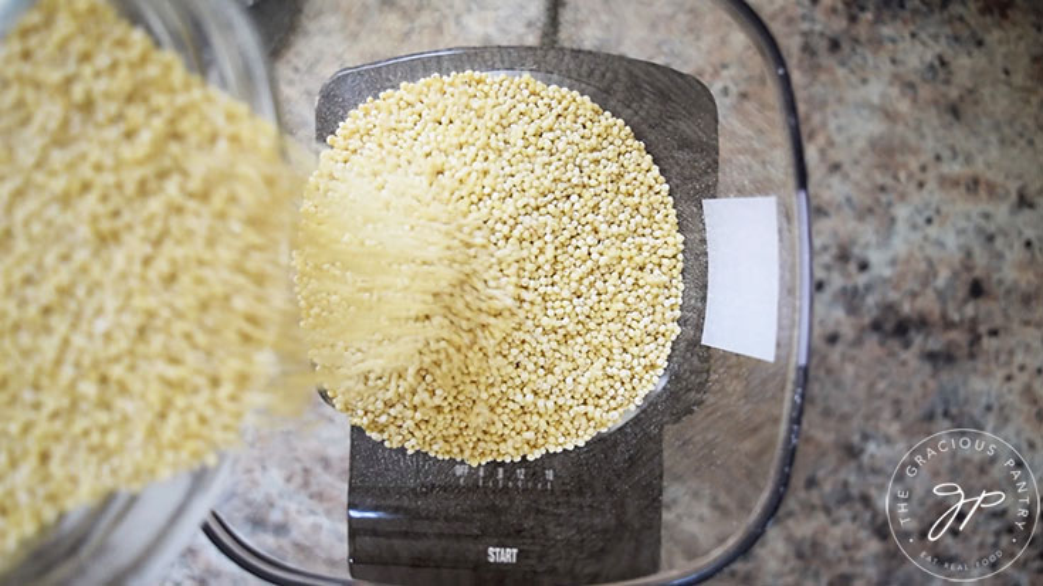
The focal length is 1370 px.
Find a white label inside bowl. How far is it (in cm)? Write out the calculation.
Pixel: (742, 275)
Opposite edges: (741, 197), (744, 355)
Apparent size = sqrt((744 - 741)^2 + (355 - 197)^2) = 158 px
Real size: about 4.0 cm
Depth = focal length * real size / apparent size = 1370 * 4.0 / 158 = 34.7 cm
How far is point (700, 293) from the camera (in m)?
0.37
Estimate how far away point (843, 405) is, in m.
0.36
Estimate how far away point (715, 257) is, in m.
0.36
